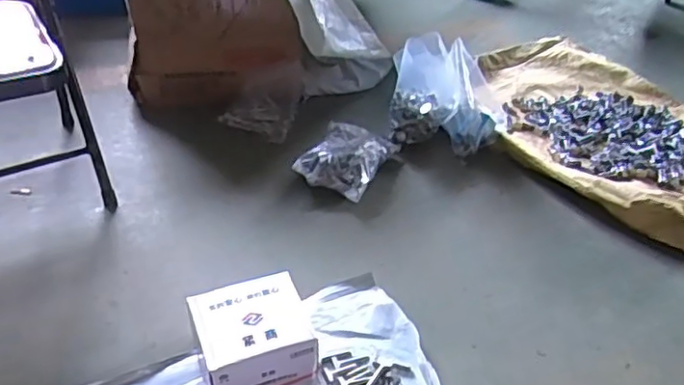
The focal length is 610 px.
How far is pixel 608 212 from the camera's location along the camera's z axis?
3.687 feet

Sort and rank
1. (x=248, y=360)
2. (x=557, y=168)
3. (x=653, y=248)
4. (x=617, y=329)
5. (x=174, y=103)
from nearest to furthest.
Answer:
(x=248, y=360), (x=617, y=329), (x=653, y=248), (x=557, y=168), (x=174, y=103)

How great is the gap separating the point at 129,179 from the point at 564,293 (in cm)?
80.9

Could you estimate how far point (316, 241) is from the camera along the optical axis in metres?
1.071

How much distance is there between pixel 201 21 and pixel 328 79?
1.021 feet

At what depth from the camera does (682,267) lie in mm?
1019

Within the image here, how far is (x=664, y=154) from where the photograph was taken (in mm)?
1260

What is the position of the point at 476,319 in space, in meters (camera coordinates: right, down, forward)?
(0.207, 0.196, 0.932)

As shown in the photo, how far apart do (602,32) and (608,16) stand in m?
0.127

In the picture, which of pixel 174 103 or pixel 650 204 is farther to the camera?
pixel 174 103

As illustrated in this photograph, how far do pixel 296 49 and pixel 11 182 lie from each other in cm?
60.9

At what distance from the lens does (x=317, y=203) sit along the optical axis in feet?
3.736

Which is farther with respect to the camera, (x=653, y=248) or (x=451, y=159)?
(x=451, y=159)

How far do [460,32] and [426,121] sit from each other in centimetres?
52.7

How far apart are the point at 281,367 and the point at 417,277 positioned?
12.07 inches

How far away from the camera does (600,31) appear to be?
175.6 cm

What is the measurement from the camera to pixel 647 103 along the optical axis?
1406mm

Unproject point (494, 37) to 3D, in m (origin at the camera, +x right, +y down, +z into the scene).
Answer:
(0.405, -0.409, 1.655)

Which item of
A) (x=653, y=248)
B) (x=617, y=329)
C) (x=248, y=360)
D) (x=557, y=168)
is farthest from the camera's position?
(x=557, y=168)

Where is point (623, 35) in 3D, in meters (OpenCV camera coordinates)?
(0.797, -0.442, 1.759)

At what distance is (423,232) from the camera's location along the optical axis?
1.080 m

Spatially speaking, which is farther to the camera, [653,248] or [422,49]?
[422,49]

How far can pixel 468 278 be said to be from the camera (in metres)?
1.001
